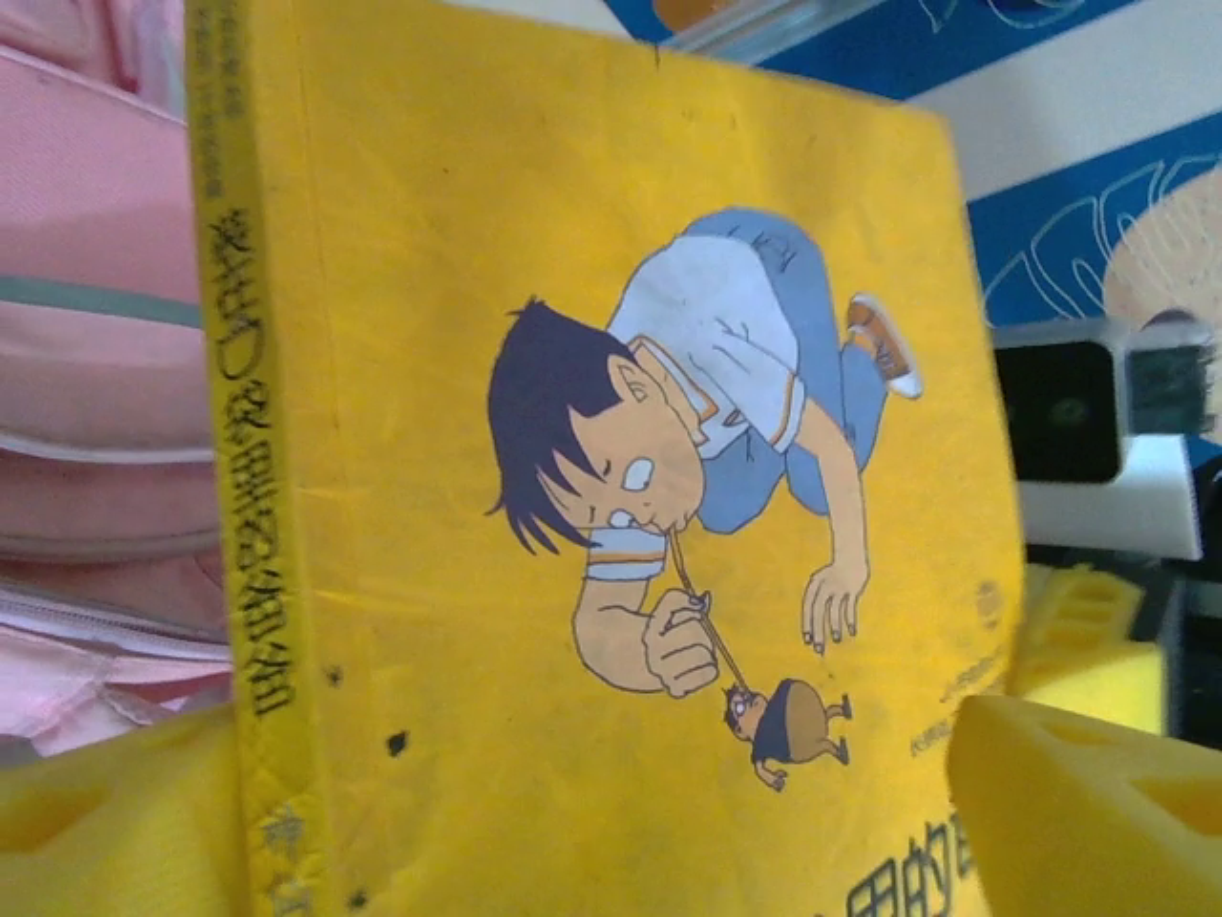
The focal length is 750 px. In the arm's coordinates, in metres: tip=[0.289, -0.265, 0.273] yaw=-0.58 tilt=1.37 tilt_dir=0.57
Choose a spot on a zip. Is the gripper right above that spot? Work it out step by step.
Zip: at (27, 610)
Going straight down, the gripper lands at: (589, 743)
Offset right in the picture ≈ 0.003 m
Offset up in the picture ≈ 0.063 m
Picture right, in the arm's axes = (cos(yaw), sin(yaw)) = (cos(-0.58), sin(-0.58)) = (0.836, -0.548)
Picture up, in the arm's axes = (-sin(yaw), cos(yaw)) = (0.548, 0.836)
Move = offset right × picture right + offset up × picture up = 0.003 × (0.836, -0.548) + 0.063 × (0.548, 0.836) = (0.037, 0.051) m
Target = tip + move = (0.289, -0.265) + (0.037, 0.051) = (0.326, -0.214) m
Distance to move = √(0.037² + 0.051²) = 0.063 m
Lined up (within 0.02 m)? 0.063 ≥ 0.02, so no
